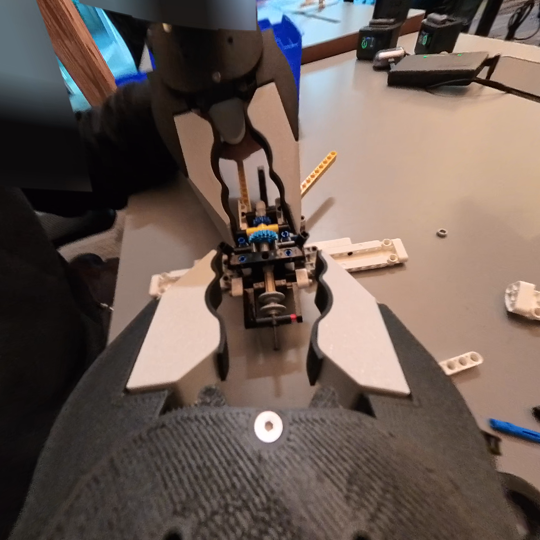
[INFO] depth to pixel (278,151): 6.3 inches.
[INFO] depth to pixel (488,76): 14.2 inches.
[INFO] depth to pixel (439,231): 8.2 inches.
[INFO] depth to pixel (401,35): 23.0 inches.
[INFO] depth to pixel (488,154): 10.4 inches.
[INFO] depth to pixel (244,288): 6.6 inches.
